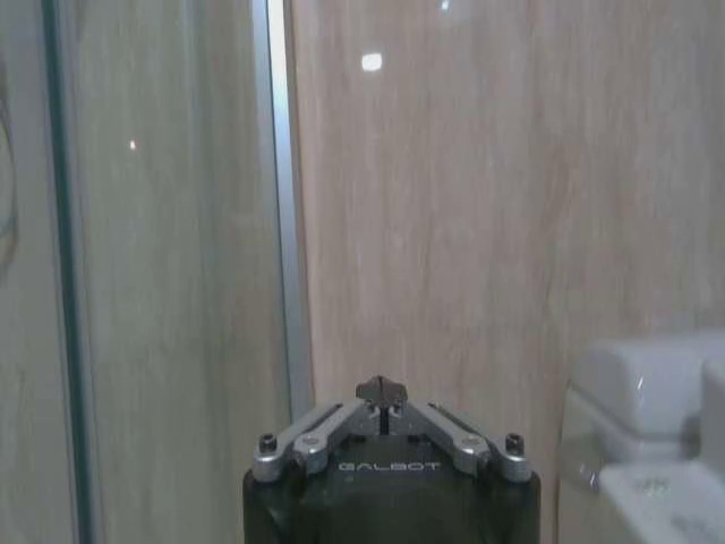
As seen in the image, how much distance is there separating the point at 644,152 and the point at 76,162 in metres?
0.841

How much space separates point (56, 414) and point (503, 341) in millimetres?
674

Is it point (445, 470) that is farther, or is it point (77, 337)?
point (77, 337)

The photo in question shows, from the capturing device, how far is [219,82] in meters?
0.556

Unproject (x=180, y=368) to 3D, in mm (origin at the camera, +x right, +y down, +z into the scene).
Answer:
(-280, 100, 551)

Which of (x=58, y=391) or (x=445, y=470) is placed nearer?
(x=445, y=470)

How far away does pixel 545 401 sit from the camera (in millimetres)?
533

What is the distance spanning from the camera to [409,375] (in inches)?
21.37

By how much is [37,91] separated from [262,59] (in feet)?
1.133

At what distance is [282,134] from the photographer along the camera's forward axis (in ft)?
1.713

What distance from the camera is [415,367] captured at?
54.1cm

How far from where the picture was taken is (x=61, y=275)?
1.832ft

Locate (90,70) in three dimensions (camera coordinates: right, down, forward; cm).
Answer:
(-41.5, -23.4, 54.7)

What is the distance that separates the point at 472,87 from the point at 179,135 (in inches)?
17.25

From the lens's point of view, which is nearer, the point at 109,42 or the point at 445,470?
the point at 445,470

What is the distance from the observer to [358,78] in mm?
544

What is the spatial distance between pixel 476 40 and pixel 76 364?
0.699 meters

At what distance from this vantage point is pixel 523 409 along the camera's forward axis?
0.533 meters

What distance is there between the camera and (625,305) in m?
0.532

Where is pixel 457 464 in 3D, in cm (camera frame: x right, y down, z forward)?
(3.1, 4.7, 12.6)

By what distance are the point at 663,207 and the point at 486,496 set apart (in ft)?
1.913
